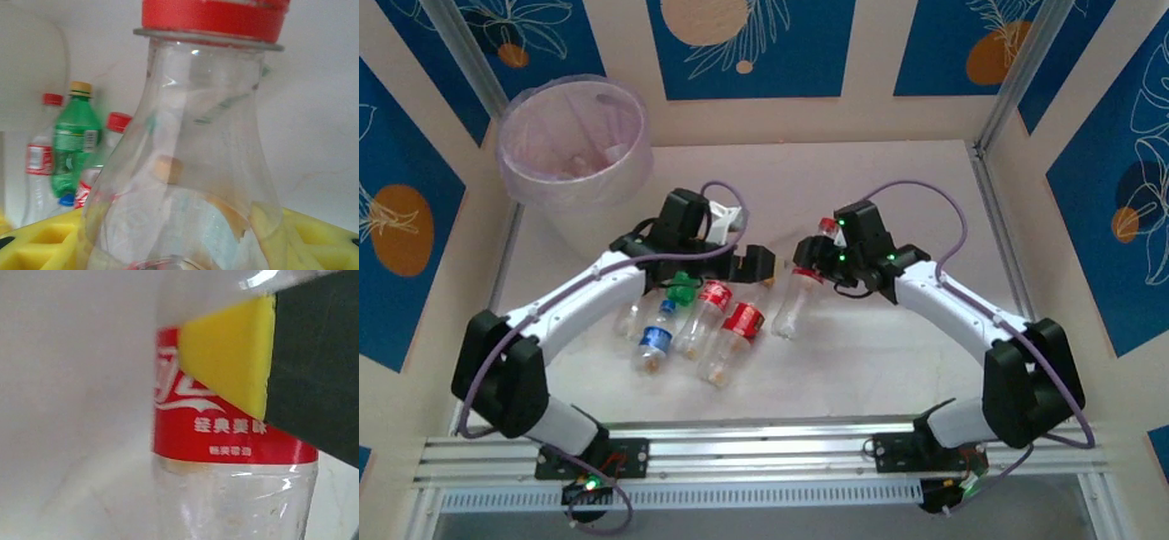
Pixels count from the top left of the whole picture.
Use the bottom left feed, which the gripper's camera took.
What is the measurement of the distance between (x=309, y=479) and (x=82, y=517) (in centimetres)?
16.1

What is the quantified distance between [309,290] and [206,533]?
0.09 metres

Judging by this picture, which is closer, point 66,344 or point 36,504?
point 36,504

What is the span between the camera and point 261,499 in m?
0.15

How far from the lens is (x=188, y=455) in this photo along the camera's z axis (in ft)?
0.50

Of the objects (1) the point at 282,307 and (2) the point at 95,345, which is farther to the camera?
(2) the point at 95,345

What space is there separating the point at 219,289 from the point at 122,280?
0.20 meters

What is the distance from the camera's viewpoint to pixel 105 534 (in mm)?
281

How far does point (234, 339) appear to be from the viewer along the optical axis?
13.2cm

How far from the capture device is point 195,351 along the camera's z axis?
0.478 feet

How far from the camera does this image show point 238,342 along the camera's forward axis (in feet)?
0.43

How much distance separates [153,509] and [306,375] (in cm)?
20.7

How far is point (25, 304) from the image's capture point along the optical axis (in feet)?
0.92

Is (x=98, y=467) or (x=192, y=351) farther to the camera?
(x=98, y=467)

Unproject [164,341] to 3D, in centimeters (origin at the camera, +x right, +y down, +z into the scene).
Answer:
(-0.5, -2.2, 16.2)

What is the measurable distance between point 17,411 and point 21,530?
0.07 m

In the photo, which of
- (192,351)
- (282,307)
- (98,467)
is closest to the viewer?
(282,307)

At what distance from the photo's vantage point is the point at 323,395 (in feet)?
0.41

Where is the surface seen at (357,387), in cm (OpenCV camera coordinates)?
(4.7, -0.4, 12.1)

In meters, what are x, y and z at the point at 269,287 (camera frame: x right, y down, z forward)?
(0.030, -0.039, 0.155)

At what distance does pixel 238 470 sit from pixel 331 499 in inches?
13.71

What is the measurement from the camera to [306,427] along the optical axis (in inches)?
4.99

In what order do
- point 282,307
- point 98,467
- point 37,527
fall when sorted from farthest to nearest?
point 98,467 → point 37,527 → point 282,307
